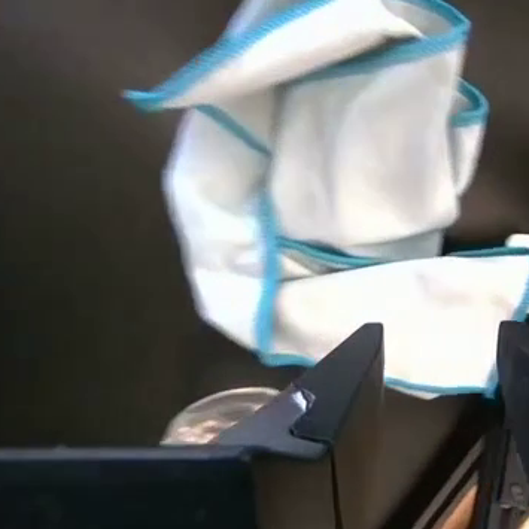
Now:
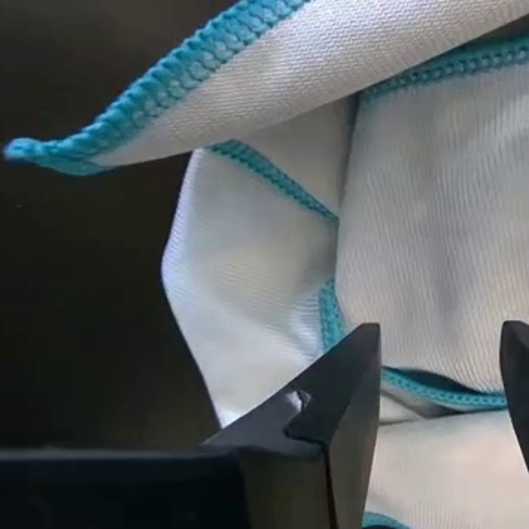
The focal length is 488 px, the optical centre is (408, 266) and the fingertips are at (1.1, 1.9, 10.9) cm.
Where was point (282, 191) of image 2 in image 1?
[239, 137]
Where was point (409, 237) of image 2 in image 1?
[311, 165]
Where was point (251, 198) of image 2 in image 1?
[221, 140]
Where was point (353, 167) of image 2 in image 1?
[280, 125]
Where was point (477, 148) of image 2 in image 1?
[345, 116]
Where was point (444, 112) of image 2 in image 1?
[327, 97]
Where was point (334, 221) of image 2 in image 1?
[269, 155]
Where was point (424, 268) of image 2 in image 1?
[319, 183]
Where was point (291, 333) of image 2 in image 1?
[243, 221]
